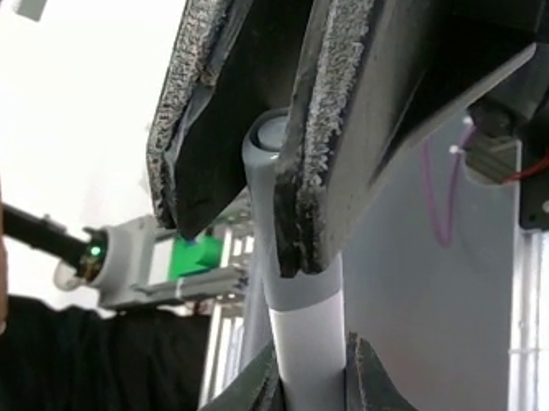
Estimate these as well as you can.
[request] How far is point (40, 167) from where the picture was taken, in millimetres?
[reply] 2021 mm.
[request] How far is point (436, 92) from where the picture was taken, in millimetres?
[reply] 104 mm.
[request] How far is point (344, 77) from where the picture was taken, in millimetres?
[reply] 69 mm.
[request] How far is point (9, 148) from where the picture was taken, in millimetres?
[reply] 2101 mm.
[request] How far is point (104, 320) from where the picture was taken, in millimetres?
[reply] 1126 mm.
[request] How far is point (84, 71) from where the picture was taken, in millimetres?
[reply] 2121 mm.
